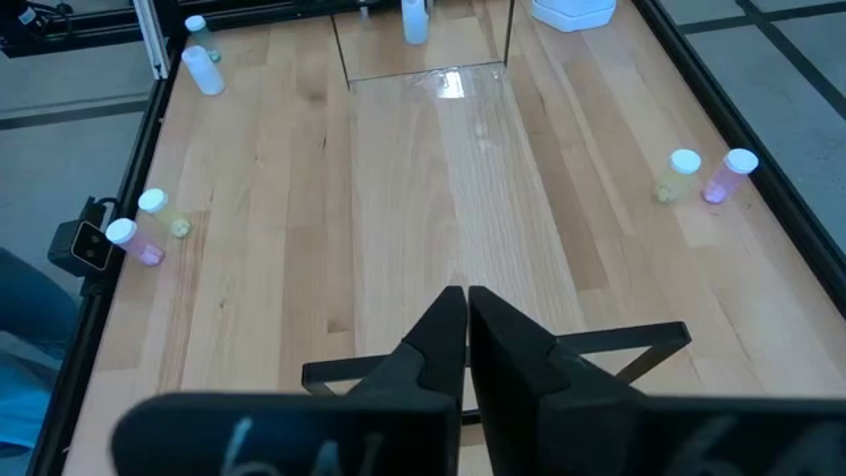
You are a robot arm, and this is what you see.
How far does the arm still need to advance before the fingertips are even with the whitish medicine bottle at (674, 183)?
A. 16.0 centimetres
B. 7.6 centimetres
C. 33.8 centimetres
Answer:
C.
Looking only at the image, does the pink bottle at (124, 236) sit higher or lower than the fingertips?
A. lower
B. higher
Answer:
B.
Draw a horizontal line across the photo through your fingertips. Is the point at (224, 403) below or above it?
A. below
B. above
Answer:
A.
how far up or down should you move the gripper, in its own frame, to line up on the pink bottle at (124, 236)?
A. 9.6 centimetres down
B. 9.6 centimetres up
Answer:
A.
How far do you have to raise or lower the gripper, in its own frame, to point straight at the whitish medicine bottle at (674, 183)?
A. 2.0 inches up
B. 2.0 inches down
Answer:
B.
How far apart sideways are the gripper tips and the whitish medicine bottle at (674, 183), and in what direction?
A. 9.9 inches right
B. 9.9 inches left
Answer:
A.
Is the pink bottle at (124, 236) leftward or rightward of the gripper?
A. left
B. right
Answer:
A.
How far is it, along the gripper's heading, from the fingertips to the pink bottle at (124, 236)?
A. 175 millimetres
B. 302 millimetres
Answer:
B.
